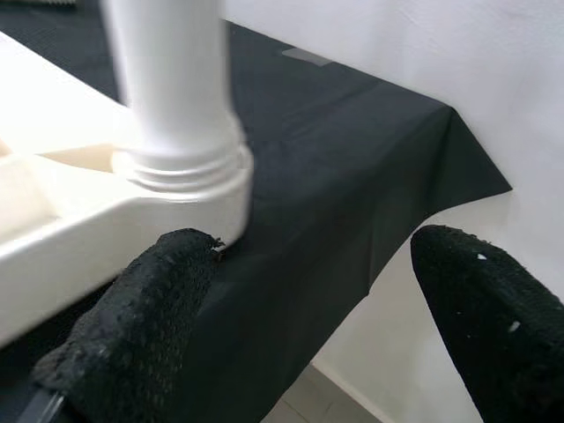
In the real scene, the point at (88, 224) and the point at (521, 283) are separated by 5 inches, point to point.
The extra depth of the point at (311, 63) over the point at (162, 86) is 12 inches.
Ranking the point at (95, 219) and the point at (315, 48) by depth, the farther comes out as the point at (315, 48).
The camera sees the point at (88, 224) at a depth of 5 inches.
The camera is separated from the point at (437, 273) by 3 inches.
Relative to the camera, the point at (521, 283) sits at a depth of 3 inches.
